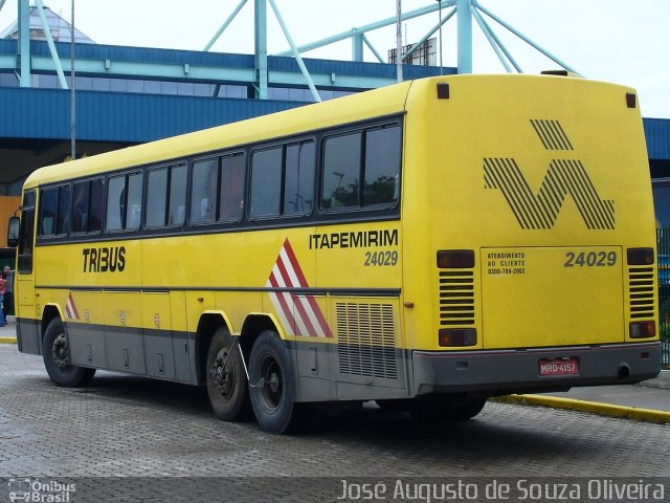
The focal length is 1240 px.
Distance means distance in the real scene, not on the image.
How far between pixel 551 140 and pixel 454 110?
0.99 m

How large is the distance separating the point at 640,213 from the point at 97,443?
5.58 m

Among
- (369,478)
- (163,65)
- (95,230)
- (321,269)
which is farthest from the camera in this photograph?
(163,65)

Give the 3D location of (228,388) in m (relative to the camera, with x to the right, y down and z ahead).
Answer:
(-1.17, 1.51, 13.68)

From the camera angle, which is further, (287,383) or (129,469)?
(287,383)

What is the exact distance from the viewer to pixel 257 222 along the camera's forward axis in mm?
13102

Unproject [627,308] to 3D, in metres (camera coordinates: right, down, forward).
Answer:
(2.66, 0.52, 11.27)

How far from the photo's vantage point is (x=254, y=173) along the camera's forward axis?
13250 mm

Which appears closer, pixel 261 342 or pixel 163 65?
pixel 261 342

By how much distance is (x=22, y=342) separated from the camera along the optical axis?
19141 mm

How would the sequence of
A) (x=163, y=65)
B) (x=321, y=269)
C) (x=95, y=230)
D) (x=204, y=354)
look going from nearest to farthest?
1. (x=321, y=269)
2. (x=204, y=354)
3. (x=95, y=230)
4. (x=163, y=65)

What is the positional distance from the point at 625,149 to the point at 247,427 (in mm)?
4911

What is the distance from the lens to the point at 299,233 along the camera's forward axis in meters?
12.3

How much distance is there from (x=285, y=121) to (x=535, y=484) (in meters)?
4.99

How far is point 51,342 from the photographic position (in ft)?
60.1

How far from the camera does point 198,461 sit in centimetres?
1077

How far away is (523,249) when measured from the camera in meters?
10.8

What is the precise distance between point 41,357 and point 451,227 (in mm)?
15556

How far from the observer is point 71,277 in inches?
694

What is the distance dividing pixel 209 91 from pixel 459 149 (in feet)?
225

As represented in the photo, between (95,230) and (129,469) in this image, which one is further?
(95,230)

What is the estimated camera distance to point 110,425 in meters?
13.4

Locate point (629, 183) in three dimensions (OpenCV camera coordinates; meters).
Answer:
(2.73, -0.63, 11.50)
